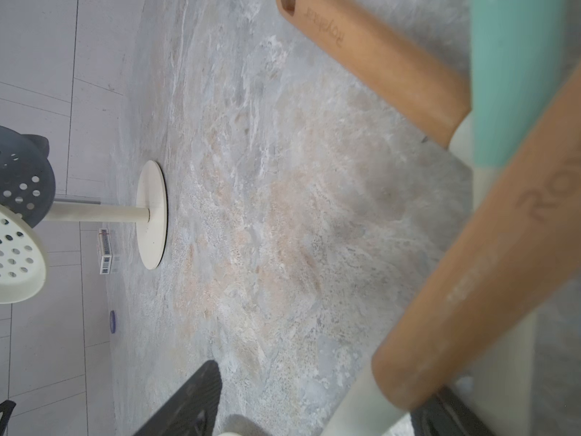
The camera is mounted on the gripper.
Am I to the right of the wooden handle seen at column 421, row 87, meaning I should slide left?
no
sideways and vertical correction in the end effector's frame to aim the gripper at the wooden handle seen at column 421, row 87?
Move 3.6 centimetres to the right and 9.1 centimetres up.
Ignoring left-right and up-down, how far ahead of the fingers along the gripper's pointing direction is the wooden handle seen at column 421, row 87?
Around 3.1 centimetres to go.
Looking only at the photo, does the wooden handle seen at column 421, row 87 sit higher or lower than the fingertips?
The wooden handle seen at column 421, row 87 is higher in the photo.
